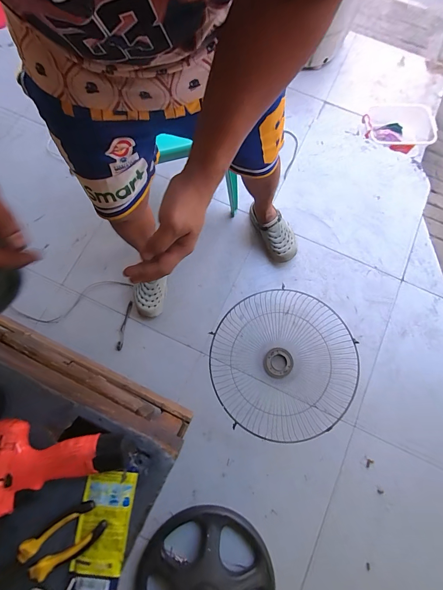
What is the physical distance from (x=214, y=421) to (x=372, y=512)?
607 millimetres

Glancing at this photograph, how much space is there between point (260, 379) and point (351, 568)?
0.64 meters

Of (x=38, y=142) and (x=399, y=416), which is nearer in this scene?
(x=399, y=416)

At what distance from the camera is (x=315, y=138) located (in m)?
1.48

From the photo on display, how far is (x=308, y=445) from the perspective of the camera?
3.539 ft

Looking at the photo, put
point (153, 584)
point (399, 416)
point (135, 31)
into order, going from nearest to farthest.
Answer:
1. point (135, 31)
2. point (153, 584)
3. point (399, 416)

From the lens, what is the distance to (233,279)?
124.2 cm

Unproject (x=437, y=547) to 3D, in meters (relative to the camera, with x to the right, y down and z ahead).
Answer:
(0.710, 0.831, 0.998)

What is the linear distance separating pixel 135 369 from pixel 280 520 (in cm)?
71.0

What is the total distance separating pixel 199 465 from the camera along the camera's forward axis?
3.473 ft

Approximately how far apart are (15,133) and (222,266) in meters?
1.13

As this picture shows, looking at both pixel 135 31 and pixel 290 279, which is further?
pixel 290 279

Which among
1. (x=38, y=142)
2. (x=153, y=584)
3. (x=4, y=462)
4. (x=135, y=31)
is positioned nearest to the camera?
(x=135, y=31)

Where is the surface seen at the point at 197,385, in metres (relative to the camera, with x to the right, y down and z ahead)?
(-0.088, 0.330, 1.105)

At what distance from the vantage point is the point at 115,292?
1.20m

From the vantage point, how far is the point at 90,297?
3.917 feet

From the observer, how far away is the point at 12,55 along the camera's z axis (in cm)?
160.5

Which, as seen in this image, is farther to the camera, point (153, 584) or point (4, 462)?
point (153, 584)

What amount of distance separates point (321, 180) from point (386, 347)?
79.1cm

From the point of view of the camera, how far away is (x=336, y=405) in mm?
1054

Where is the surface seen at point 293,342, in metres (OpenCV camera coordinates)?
(0.277, 0.183, 1.165)

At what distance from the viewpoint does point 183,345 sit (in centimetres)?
114.0

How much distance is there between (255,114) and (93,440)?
0.47 meters
